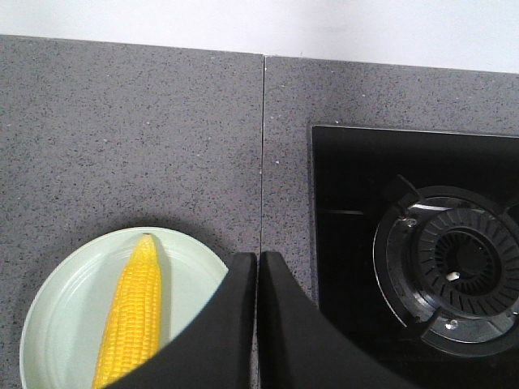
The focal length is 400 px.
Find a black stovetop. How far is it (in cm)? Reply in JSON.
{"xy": [358, 161], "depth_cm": 47.1}
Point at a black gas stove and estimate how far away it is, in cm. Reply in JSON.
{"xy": [417, 208], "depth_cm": 43.4}
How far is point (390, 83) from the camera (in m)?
0.52
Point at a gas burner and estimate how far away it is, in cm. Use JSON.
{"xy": [446, 247], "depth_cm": 40.8}
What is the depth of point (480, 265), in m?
0.40
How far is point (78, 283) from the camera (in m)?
0.38
